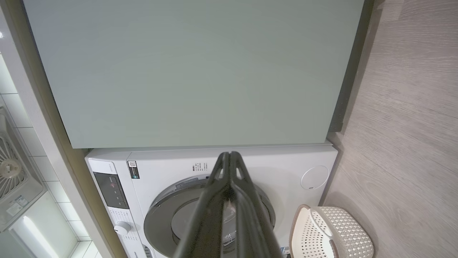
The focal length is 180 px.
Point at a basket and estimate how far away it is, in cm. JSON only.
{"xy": [328, 235], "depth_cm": 50.0}
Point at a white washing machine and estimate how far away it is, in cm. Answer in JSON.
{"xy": [150, 179], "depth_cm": 57.4}
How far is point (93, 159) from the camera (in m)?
0.534
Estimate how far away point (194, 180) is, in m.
0.596
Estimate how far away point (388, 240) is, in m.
0.478
